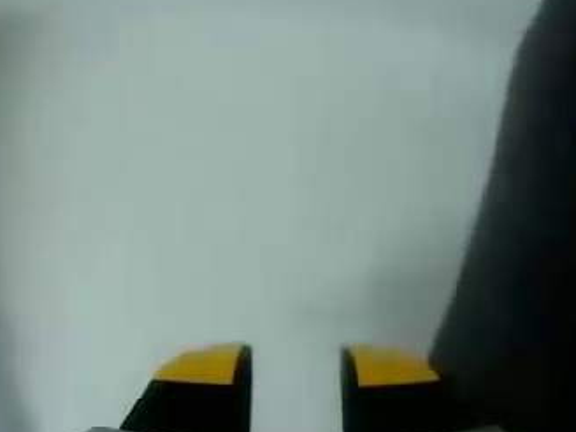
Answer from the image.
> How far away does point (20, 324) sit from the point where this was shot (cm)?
The estimated depth of point (20, 324) from the camera is 108.0 cm.
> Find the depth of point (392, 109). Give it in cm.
From the viewpoint of this photo, point (392, 109) is 55.4 cm away.
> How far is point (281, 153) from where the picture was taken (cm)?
The distance between the camera and point (281, 153) comes out to 63.5 cm.
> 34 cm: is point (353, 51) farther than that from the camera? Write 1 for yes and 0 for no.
1
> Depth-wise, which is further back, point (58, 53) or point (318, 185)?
Checking point (58, 53) against point (318, 185), the farther from the camera turns out to be point (58, 53).
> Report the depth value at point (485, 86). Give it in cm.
Relative to the camera, point (485, 86) sits at a depth of 49.1 cm.
